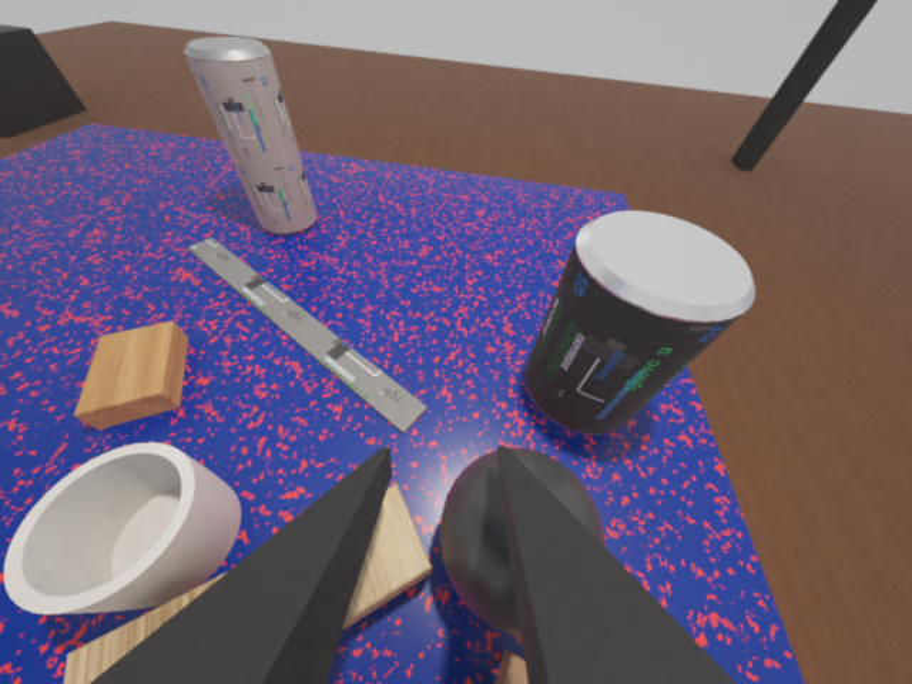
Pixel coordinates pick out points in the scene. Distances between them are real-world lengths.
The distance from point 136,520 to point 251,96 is 0.27 m.
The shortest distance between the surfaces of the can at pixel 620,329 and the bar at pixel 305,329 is 0.07 m.
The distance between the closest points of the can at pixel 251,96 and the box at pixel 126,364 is 0.13 m.
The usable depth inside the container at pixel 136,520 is 0.04 m.
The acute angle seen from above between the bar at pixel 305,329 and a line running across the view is 39°.
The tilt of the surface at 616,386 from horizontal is 90°.
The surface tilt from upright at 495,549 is 55°.
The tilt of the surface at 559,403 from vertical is 0°.
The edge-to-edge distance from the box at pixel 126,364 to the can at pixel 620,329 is 0.21 m.
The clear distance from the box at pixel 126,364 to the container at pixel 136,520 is 0.05 m.
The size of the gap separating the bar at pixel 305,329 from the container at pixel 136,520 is 0.08 m.
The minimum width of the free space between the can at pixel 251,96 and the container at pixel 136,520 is 0.22 m.
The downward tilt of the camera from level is 51°.
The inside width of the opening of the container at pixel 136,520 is 0.05 m.
